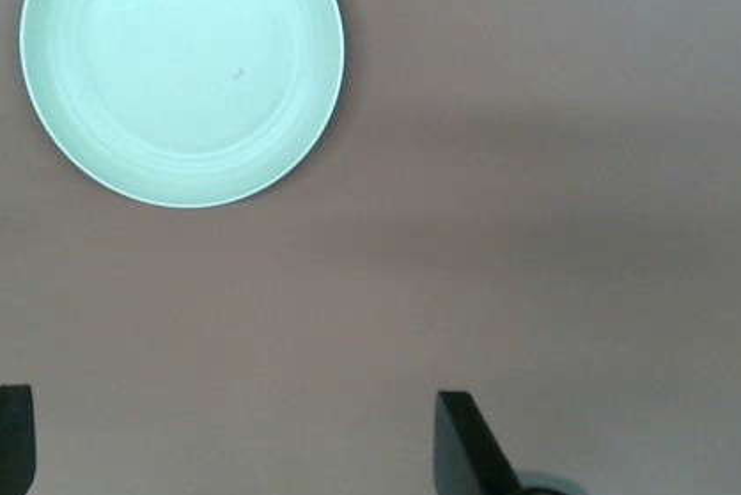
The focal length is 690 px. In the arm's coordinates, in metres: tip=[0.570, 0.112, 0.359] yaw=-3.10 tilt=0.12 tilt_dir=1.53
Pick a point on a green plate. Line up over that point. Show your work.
Green plate: at (179, 45)
Spot straight below the gripper: (271, 125)
Gap right in the image ≈ -0.066 m
Gap up in the image ≈ 0.060 m
Image right, in the arm's axes = (cos(yaw), sin(yaw)) = (cos(-3.10), sin(-3.10)) = (-0.999, -0.042)
Image up, in the arm's axes = (-sin(yaw), cos(yaw)) = (0.042, -0.999)
Move = gap right × image right + gap up × image up = -0.066 × (-0.999, -0.042) + 0.060 × (0.042, -0.999) = (0.068, -0.057) m
Goal = tip + move = (0.570, 0.112) + (0.068, -0.057) = (0.638, 0.055) m
Distance to move = √(0.068² + (-0.057)²) = 0.089 m
Lined up already (within 0.02 m)? 0.089 ≥ 0.02, so no
